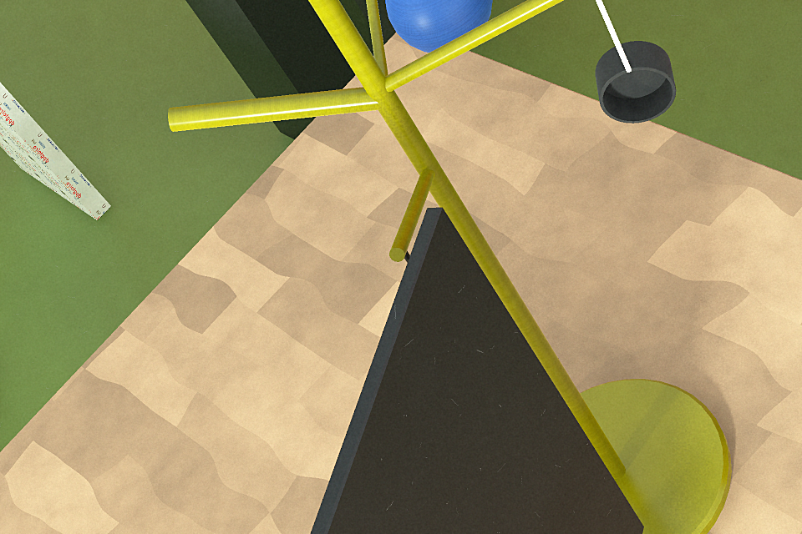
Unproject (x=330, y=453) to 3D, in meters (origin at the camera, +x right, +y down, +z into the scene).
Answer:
(-0.057, 0.150, 1.151)

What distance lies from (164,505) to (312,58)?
135.1cm

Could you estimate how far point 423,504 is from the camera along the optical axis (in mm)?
638

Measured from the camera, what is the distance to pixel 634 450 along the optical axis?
3.342ft

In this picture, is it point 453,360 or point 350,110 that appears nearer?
point 453,360

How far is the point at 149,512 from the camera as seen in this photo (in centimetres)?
119.3

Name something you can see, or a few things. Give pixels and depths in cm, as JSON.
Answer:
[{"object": "cap", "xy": [636, 85], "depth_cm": 75.1}]

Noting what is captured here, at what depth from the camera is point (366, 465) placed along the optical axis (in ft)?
1.96

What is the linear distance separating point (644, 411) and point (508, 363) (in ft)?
1.14

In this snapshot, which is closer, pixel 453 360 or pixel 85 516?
pixel 453 360

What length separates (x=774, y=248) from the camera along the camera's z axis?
1090 mm

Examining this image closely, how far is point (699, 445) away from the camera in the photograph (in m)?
1.00

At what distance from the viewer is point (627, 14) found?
2518mm

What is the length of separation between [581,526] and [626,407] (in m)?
0.26

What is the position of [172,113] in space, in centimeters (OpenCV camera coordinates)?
(-11.8, -7.9, 74.1)

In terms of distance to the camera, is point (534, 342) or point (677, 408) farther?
point (677, 408)

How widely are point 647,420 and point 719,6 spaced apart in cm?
155.4

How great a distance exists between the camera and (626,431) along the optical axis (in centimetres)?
103.1
